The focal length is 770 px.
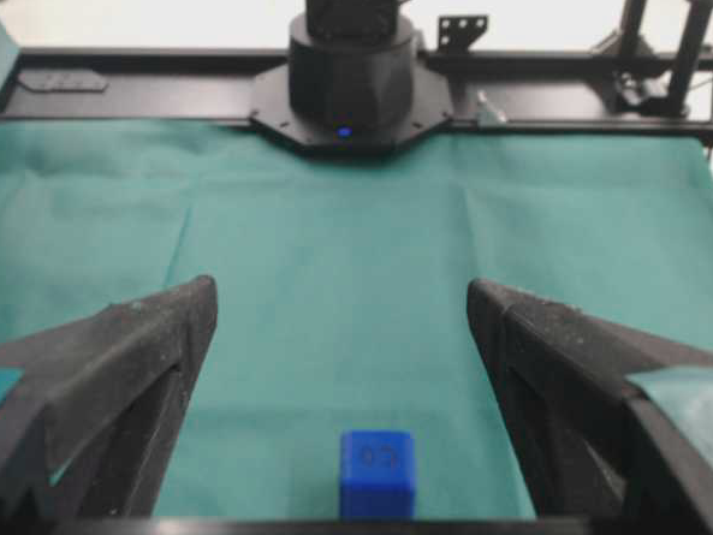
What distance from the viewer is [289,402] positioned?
495 millimetres

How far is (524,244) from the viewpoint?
61.8 centimetres

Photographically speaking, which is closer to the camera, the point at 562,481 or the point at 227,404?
the point at 562,481

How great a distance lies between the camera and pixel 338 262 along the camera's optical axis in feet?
1.963

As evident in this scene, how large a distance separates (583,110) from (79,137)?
1.660ft

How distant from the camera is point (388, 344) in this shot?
533 millimetres

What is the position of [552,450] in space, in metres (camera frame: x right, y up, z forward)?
(0.034, -0.031, 0.132)

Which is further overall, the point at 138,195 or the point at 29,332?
the point at 138,195

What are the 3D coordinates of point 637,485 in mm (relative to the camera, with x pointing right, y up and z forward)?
(35, -27, 96)

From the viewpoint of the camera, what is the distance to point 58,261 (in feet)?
1.935

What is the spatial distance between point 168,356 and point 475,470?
0.350 m

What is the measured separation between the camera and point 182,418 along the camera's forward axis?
0.478 feet

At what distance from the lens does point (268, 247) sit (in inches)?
24.05

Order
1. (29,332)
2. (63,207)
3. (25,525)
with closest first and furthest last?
(25,525)
(29,332)
(63,207)

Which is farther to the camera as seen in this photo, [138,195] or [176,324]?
[138,195]

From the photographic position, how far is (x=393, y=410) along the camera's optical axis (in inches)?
19.25

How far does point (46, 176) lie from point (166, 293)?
0.595 m

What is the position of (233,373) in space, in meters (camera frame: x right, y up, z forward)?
(-0.082, -0.071, 0.512)

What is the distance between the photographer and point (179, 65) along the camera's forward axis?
86.8cm

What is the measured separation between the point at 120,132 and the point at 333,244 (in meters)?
0.258

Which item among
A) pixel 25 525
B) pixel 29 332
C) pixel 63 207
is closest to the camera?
pixel 25 525

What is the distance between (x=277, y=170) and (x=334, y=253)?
12.6 cm

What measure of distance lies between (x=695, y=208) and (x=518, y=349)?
585 mm
